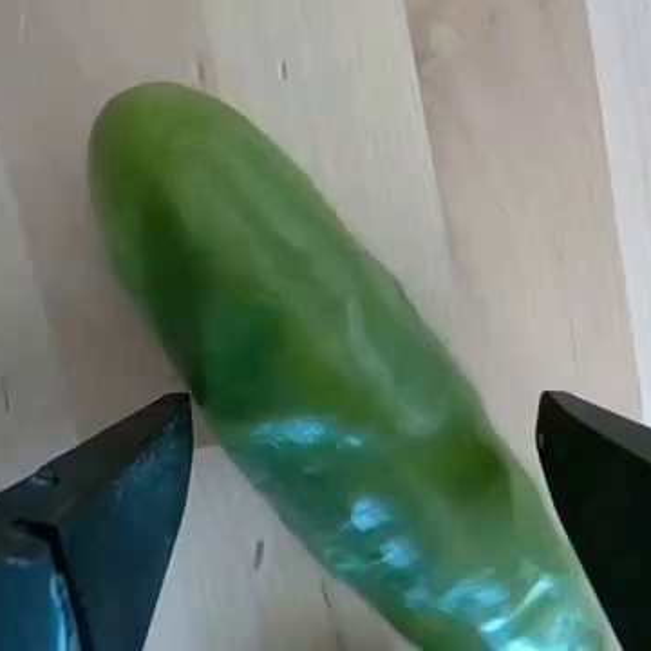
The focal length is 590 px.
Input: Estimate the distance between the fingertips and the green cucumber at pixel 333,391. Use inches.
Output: The green cucumber at pixel 333,391 is 0.3 inches away.
